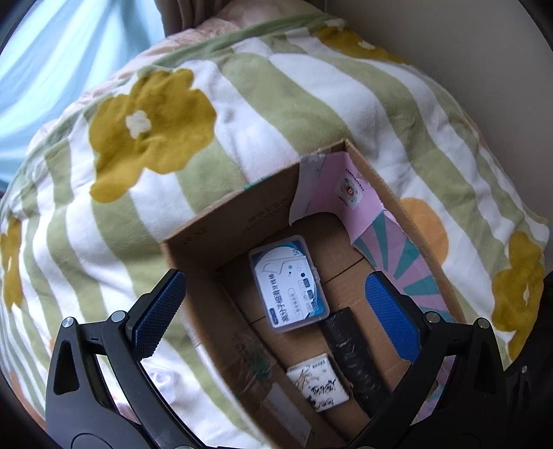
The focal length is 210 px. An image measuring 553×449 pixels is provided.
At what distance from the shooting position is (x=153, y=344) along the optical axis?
0.219 ft

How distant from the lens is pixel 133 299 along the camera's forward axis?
209 mm

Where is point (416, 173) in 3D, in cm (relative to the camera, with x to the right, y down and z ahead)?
(20.4, -5.6, 25.8)

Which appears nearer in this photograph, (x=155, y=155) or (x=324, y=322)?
(x=324, y=322)

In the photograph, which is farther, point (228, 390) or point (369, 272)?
point (369, 272)

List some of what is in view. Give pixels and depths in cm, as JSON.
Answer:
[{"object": "blanket", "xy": [311, 104], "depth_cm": 23.9}]

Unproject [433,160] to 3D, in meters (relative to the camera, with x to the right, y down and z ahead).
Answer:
(0.241, -0.078, 0.255)

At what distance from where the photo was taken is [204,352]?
117 mm

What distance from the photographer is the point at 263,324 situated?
20.6 cm

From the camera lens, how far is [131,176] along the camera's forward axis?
233 mm

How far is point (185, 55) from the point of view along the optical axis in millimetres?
336

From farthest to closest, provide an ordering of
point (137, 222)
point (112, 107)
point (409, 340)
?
1. point (112, 107)
2. point (137, 222)
3. point (409, 340)

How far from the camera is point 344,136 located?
23.4 cm

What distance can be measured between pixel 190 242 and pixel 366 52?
0.538 m

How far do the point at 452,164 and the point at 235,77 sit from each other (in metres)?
0.367

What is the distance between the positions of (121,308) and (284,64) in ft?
1.378

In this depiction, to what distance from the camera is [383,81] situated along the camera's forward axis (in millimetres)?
243

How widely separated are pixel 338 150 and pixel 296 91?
13.7 cm
